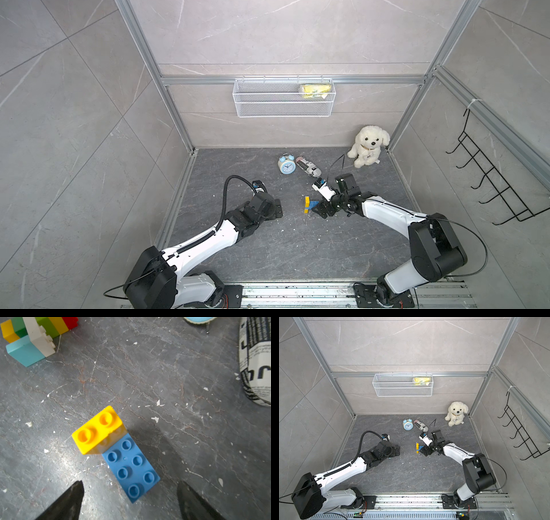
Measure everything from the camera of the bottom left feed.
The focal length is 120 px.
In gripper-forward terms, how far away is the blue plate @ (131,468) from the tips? 10mm.
